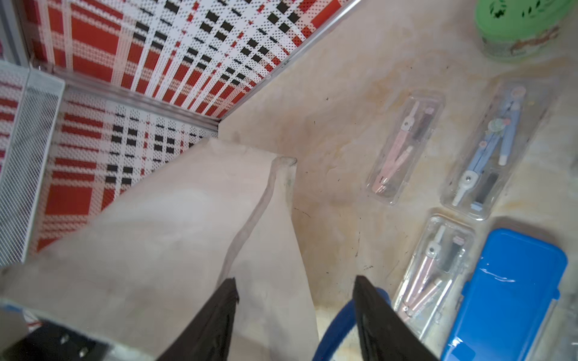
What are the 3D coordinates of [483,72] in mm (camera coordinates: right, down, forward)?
(225, -114, 234)

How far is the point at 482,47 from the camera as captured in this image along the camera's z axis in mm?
238

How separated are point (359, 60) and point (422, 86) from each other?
123mm

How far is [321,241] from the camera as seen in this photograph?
357 millimetres

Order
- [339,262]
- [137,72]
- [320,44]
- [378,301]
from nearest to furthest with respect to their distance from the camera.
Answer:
[378,301]
[339,262]
[320,44]
[137,72]

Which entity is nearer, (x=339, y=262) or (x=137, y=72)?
(x=339, y=262)

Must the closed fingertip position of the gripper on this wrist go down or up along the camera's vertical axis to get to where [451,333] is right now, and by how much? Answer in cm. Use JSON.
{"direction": "down", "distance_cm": 10.4}

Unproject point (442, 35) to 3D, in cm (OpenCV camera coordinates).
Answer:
(20.4, -17.8, 26.9)

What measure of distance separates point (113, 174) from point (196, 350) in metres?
0.682

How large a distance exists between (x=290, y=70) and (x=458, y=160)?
389mm

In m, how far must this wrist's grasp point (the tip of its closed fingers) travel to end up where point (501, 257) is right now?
0.232

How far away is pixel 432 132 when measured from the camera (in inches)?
10.32

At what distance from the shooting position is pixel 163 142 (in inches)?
26.38

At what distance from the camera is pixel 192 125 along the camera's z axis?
2.450 ft

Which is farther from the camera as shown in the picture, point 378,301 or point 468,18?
point 468,18

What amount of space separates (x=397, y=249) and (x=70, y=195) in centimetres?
71.8

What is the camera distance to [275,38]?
487 millimetres

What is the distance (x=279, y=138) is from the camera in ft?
1.580

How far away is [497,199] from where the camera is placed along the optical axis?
0.212 meters

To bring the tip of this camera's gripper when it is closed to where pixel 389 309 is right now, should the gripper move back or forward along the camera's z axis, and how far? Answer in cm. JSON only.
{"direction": "back", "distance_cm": 2.1}

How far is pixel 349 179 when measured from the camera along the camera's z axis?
33.6cm

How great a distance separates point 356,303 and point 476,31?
331mm

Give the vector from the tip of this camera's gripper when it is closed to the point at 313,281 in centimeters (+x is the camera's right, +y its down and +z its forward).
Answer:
(4.3, 11.9, 26.1)

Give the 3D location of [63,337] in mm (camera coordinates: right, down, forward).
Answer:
(-217, 143, 194)

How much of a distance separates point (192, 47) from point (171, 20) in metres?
0.067

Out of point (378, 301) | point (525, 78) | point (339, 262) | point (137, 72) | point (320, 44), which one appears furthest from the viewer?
point (137, 72)
